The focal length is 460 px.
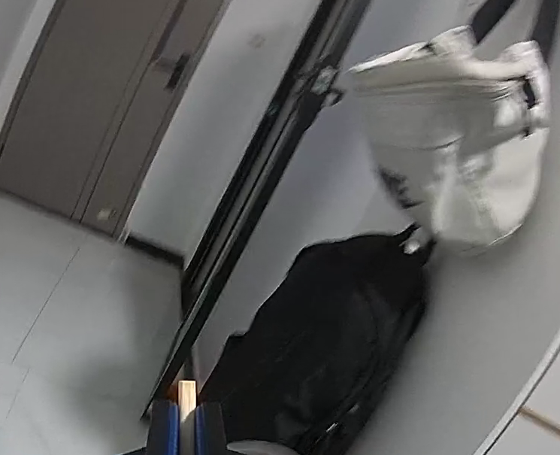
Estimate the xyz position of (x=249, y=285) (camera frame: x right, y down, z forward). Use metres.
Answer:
(-0.088, 0.165, 1.317)

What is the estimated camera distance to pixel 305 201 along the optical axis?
1.209 m

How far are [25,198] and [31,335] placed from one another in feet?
4.415

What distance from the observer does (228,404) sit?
0.624 metres

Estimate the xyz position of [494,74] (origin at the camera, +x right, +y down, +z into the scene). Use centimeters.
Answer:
(21.2, -15.3, 40.1)

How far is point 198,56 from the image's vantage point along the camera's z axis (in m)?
2.322

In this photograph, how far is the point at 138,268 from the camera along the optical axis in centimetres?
221.9

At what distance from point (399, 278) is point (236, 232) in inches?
21.86

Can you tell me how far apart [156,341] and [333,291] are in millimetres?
1210

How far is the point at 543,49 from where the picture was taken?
0.470m

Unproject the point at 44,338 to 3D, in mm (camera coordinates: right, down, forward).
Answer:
(-707, 326, 1240)

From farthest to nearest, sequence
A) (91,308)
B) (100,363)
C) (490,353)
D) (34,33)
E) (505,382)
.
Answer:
(34,33) > (91,308) > (100,363) > (490,353) > (505,382)

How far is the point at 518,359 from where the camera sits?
1.382ft

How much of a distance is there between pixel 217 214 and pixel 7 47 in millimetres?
1390

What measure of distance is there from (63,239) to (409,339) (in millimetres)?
1918

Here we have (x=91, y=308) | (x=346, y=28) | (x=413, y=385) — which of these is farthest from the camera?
(x=91, y=308)

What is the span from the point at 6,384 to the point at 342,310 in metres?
0.909

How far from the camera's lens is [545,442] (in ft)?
1.437

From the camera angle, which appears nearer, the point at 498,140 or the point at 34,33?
the point at 498,140

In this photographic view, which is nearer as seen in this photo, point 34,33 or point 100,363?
point 100,363

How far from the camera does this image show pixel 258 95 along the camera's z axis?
7.987 feet

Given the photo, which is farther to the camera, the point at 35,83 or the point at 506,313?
the point at 35,83

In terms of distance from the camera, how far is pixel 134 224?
2465 millimetres
